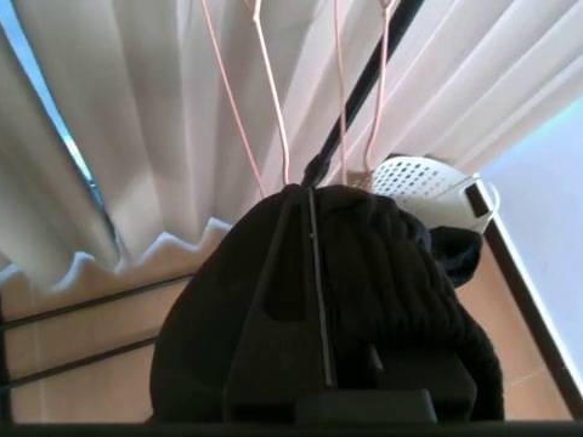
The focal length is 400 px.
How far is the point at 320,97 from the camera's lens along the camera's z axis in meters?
0.88

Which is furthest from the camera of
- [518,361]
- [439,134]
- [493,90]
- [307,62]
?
[518,361]

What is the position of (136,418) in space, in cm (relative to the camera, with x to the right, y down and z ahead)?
(-43.4, 56.0, 110.7)

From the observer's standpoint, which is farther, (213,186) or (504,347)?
(504,347)

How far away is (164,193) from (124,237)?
0.593ft

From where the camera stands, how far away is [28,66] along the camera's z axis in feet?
1.87

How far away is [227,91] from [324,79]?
0.21m

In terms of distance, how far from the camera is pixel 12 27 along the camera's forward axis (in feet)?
1.68

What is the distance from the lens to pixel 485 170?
1575 millimetres

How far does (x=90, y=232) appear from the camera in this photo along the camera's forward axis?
3.331 feet

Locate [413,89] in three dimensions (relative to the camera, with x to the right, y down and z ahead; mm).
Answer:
(277, -293, 894)

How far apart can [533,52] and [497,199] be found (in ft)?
2.44

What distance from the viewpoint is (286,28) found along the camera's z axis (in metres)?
0.60

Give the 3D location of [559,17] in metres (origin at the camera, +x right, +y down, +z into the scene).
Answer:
(0.529, -0.398, 0.773)

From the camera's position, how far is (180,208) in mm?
1086

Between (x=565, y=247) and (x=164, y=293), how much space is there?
4.458 feet

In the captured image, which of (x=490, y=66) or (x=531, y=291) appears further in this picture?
(x=531, y=291)

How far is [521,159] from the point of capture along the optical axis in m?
1.43

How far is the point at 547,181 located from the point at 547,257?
28.2 cm

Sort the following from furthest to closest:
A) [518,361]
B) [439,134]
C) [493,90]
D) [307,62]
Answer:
[518,361] > [439,134] > [493,90] > [307,62]

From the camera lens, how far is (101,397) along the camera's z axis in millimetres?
1106

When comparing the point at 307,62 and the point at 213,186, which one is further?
the point at 213,186

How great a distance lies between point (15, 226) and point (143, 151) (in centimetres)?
34.6
